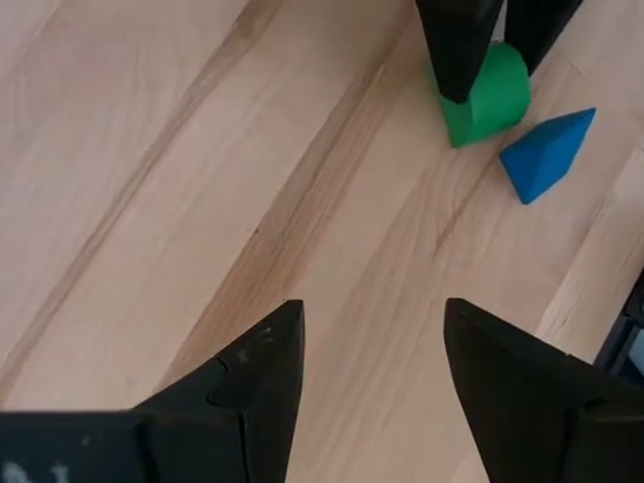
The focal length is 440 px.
Prompt: How far would my fingertips travel in a straight line to get to the blue bar block at column 537, row 158? [centimetres] Reply in plain English.
Response: 12.2 cm.

Prompt: You're trying to reach the green block at column 493, row 112. Move left or right? Reply in plain English.
Response: Right, as far as I can tell.

Prompt: How far forward until the jaws are level with the green block at column 493, row 112? [centimetres] Reply in plain English.
Response: Roughly 8.3 cm ahead of the tips.

